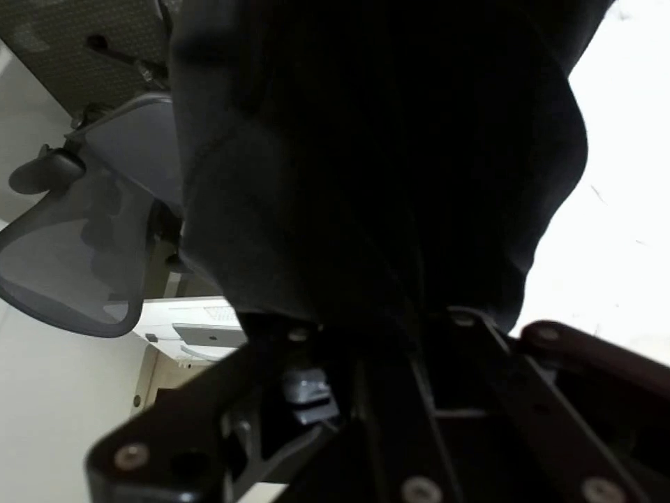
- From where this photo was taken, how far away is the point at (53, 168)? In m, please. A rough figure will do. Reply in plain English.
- From the viewpoint of this photo, the point at (53, 168) is 1.30m away.
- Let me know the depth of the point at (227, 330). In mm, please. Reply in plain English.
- The point at (227, 330) lies at roughly 2063mm from the camera.
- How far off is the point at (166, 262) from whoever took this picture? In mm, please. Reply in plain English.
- The range from the camera to the point at (166, 262) is 1764mm.
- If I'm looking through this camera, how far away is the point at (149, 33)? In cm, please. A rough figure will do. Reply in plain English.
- The range from the camera to the point at (149, 33) is 176cm.
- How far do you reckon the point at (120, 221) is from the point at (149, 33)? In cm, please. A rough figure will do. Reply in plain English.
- Going straight from the point at (120, 221) to the point at (149, 33) covers 67cm.
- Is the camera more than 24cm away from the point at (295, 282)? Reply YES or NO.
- NO
